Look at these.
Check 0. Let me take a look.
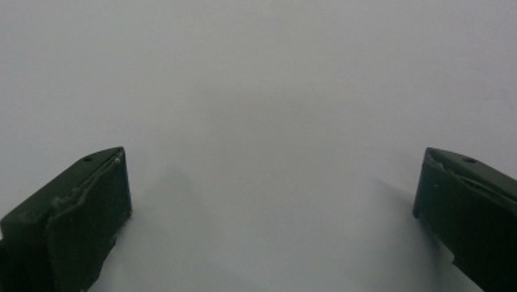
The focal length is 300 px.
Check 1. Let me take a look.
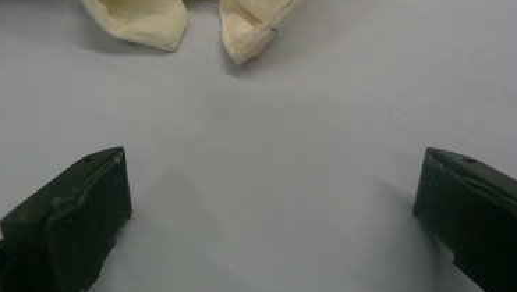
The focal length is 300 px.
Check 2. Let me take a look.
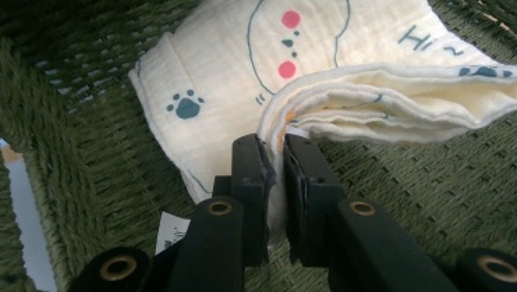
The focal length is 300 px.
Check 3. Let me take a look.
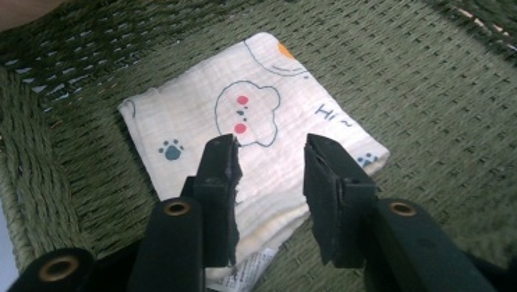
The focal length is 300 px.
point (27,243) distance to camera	5 inches
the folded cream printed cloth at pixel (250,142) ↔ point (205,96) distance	2 inches
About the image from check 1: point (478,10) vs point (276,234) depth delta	3 inches
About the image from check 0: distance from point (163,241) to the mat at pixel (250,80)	3 inches
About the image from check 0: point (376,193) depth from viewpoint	4 inches
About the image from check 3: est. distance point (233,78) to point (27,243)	6 inches
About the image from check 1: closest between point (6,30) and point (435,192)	Point (435,192)
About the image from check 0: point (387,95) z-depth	5 inches
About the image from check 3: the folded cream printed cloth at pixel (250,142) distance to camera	8 inches
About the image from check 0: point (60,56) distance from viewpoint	6 inches
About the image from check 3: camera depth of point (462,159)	9 inches
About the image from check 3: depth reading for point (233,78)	9 inches
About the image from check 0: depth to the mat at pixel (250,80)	5 inches
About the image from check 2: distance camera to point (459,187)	8 inches
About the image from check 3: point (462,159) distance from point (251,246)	7 inches
